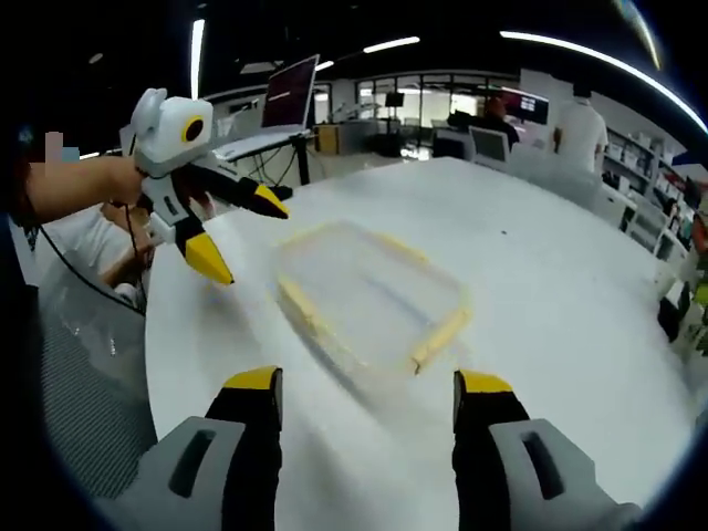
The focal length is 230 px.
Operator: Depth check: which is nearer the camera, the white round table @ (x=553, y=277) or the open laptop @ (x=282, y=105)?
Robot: white round table
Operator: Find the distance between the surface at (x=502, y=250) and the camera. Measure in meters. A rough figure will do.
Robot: 0.33
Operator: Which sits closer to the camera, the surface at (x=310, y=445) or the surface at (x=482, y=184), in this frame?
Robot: surface at (x=310, y=445)
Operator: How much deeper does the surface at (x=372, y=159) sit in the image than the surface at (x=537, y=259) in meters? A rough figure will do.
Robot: 3.82
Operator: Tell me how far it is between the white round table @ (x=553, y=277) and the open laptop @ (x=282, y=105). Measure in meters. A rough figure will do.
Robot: 0.84
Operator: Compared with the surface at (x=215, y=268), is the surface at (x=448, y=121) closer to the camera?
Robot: no
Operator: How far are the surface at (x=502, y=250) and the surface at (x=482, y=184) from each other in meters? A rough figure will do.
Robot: 0.41
